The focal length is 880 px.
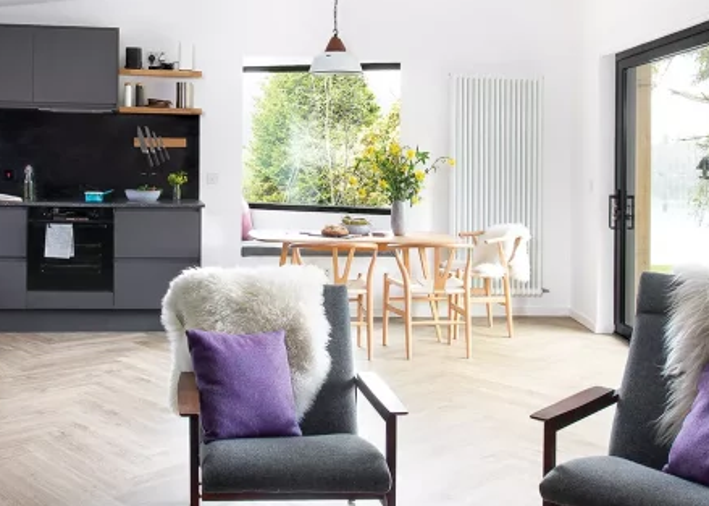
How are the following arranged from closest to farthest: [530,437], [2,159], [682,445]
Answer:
1. [682,445]
2. [530,437]
3. [2,159]

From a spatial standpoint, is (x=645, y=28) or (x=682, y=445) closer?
(x=682, y=445)

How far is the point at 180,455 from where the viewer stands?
13.2 feet

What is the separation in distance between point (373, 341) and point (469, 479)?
267cm

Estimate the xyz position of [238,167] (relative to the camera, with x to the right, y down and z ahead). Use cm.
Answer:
(-99, -73, 730)

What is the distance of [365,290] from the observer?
625 centimetres

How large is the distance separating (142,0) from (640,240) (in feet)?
14.1

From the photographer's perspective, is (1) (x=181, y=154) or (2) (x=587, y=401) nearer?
(2) (x=587, y=401)

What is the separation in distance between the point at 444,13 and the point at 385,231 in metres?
2.01

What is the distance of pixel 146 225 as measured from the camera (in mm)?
6673

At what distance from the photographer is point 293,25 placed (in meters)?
7.25

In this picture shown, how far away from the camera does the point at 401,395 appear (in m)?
5.13

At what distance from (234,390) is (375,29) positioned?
485 cm

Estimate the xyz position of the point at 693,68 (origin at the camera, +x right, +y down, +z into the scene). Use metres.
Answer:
(2.07, -1.16, 5.63)

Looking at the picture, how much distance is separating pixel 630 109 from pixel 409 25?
188 centimetres

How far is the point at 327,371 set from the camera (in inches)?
131

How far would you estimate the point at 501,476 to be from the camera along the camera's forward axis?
3942 millimetres

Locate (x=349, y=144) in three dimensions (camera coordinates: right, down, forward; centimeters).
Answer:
(-6, -96, 767)

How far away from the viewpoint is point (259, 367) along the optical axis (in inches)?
125

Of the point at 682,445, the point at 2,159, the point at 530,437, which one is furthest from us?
the point at 2,159

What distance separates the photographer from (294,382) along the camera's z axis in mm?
3260

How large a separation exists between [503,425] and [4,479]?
7.92 feet

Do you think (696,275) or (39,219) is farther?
(39,219)
